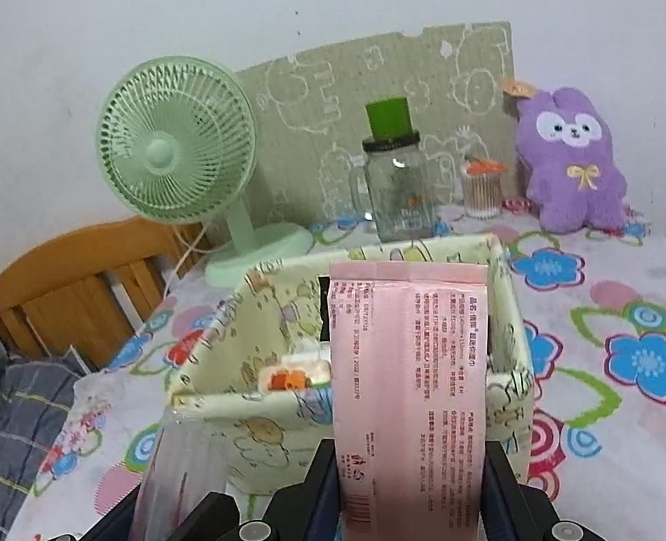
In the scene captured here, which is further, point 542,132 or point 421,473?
point 542,132

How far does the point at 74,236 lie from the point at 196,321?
19.81 inches

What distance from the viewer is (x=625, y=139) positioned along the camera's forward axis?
20.60 inches

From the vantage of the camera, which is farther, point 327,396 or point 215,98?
point 215,98

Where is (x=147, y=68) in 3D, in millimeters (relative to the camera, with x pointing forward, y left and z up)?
(415, 222, 241)

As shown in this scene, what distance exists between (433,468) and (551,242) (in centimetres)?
44.7

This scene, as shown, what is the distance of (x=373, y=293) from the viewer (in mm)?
100

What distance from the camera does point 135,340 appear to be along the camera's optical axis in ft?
1.724

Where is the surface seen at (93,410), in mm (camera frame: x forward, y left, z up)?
(411, 286, -143)

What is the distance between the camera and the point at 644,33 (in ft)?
1.426

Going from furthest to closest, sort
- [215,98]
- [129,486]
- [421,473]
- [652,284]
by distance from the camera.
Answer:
[215,98] > [652,284] > [129,486] > [421,473]

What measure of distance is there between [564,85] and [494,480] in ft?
2.046

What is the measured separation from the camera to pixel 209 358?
0.856 feet

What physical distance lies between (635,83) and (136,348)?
813 millimetres

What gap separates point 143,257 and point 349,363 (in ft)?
2.568

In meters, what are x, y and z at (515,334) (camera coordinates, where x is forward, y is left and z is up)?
(0.187, -0.088, -0.029)

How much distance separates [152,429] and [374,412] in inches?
13.23

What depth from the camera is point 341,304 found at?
0.335 feet

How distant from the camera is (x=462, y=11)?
507mm

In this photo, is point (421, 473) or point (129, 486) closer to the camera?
point (421, 473)

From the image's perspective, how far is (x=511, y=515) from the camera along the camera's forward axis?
7.0 centimetres

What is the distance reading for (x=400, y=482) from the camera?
0.311 ft

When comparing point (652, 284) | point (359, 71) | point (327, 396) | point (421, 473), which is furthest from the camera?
point (359, 71)
